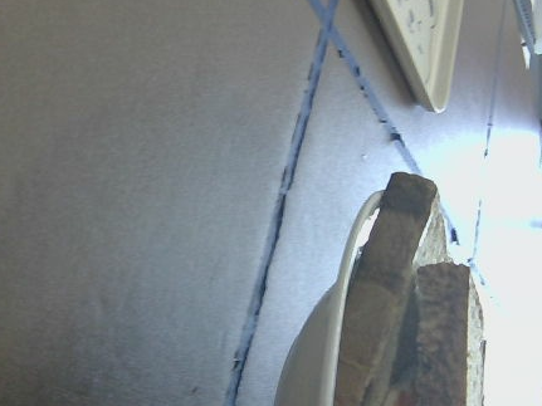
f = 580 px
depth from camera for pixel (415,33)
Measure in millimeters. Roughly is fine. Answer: 478 mm
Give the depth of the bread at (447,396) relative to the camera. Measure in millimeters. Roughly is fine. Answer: 154 mm
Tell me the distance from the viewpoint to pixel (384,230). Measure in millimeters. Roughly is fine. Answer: 188 mm
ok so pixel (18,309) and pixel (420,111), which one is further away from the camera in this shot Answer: Pixel (420,111)
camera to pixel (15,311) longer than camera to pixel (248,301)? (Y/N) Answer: N
